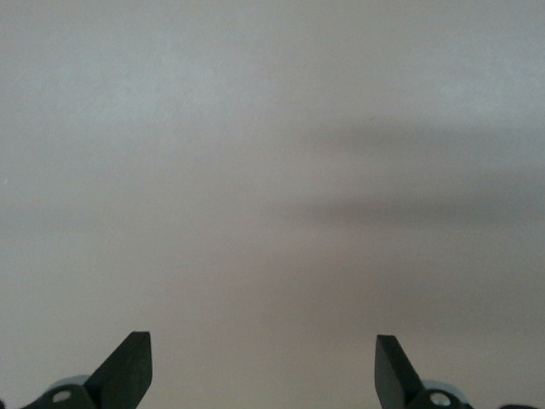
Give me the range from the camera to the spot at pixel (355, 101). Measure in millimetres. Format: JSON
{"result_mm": 502}
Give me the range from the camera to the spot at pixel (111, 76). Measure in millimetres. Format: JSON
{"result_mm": 503}
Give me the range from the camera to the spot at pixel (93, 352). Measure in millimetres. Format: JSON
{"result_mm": 598}
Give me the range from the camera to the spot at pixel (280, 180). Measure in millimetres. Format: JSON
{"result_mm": 528}
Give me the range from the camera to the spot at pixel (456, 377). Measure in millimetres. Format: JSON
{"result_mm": 596}
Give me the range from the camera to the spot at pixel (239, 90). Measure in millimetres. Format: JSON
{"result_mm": 503}
